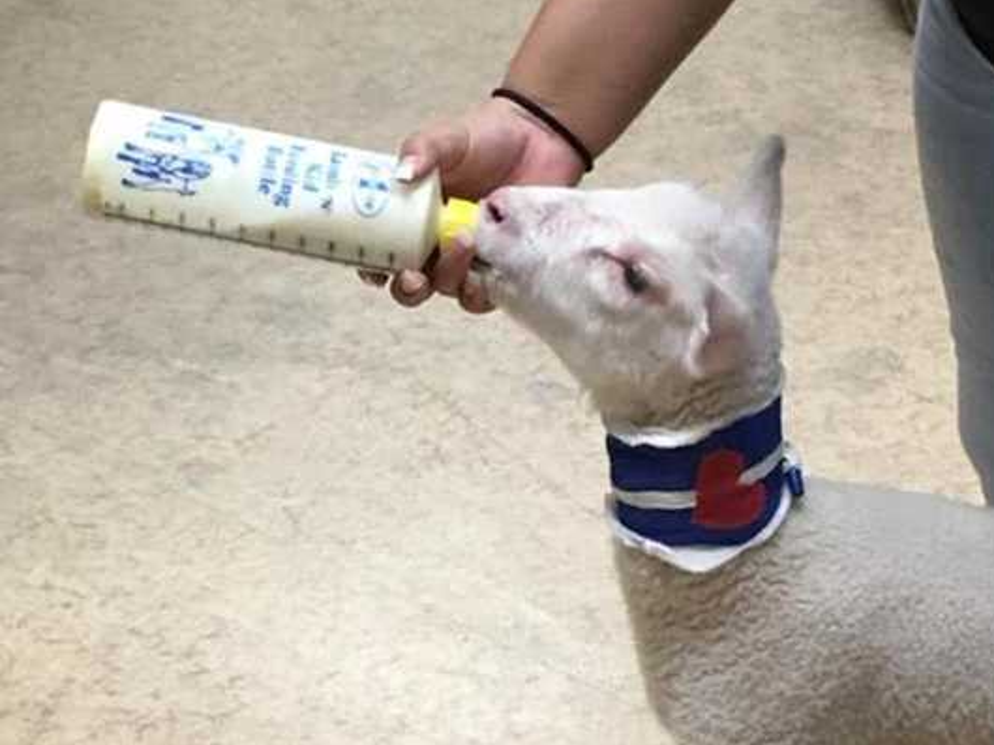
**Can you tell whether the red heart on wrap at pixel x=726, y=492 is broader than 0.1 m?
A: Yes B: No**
B

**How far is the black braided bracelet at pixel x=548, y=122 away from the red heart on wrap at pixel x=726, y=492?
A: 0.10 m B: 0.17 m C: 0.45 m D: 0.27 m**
D

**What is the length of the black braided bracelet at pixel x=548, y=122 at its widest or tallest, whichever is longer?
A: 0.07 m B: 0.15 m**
A

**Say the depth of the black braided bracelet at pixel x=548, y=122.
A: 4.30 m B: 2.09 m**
B

